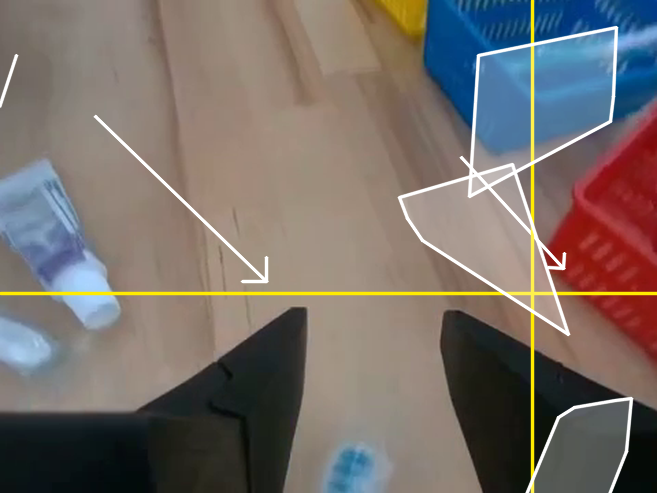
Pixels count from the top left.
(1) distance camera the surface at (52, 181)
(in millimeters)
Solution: 217 millimetres
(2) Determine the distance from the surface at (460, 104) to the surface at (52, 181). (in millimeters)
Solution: 228 millimetres
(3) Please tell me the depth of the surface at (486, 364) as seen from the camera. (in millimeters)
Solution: 79 millimetres
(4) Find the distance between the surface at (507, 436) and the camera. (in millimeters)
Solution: 72 millimetres
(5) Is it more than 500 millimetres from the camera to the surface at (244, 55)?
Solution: no
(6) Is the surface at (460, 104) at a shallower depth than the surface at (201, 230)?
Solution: no
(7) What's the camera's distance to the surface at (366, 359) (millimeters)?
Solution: 197 millimetres
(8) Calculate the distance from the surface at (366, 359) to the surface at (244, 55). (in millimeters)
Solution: 208 millimetres
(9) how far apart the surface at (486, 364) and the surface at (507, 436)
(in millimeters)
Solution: 12 millimetres
